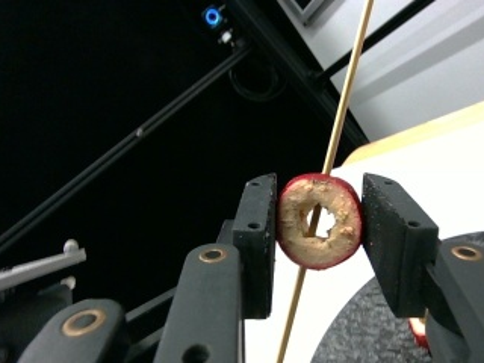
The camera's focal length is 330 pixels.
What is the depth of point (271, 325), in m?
0.370
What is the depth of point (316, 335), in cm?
30.3
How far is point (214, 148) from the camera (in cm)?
143.1
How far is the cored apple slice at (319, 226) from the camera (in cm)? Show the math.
Real span ~ 2.6 cm
Edge pixels: (319, 174), (319, 268)
Apparent span = 268 - 174 = 94 px
Depth = focal length * real span / apparent span = 330 * 2.6 / 94 = 9.1 cm
